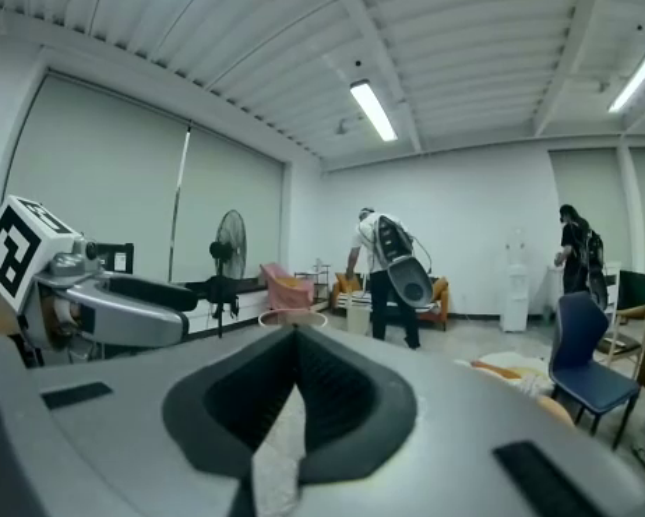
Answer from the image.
Question: Camera distance of the surface at (231, 206)?
Answer: 2.63 metres

Question: How much further from the lens than the surface at (171, 190) is the surface at (205, 232)?
Answer: 0.45 metres

Question: How far away from the viewer does the surface at (158, 189) sit?
Answer: 1.78 metres

Question: i need the depth for the surface at (446, 337)
Answer: 2.46 metres

Question: Which of the two, the surface at (444, 164) or the surface at (358, 204), is further from the camera?
Answer: the surface at (358, 204)

Question: Using depth, how far is the surface at (444, 164) from the surface at (205, 232)?
Answer: 3.81 metres

Question: Distance, the surface at (358, 204) to the surface at (446, 337)?
Answer: 2.59 metres

